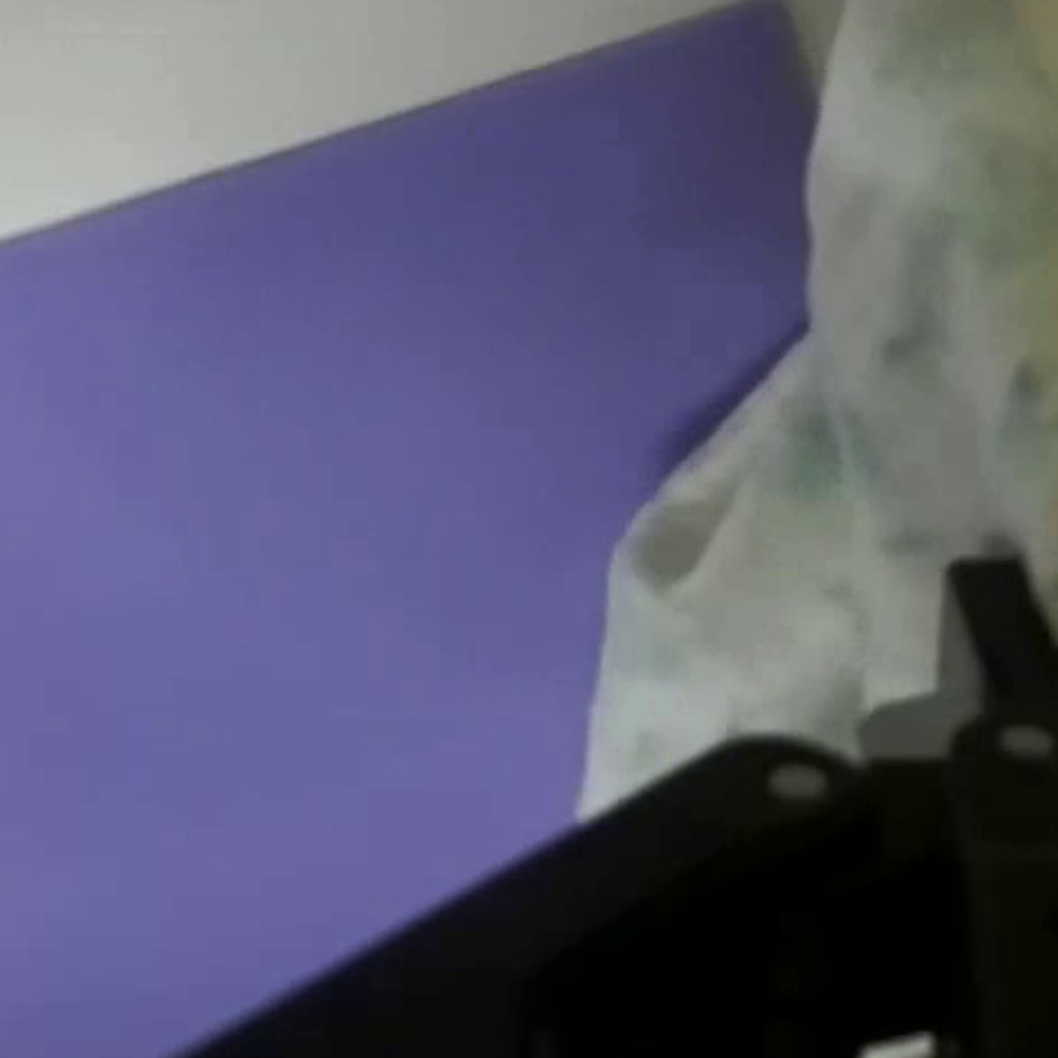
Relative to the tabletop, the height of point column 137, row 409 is 0.0 inches.
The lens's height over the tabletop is 8.4 inches.
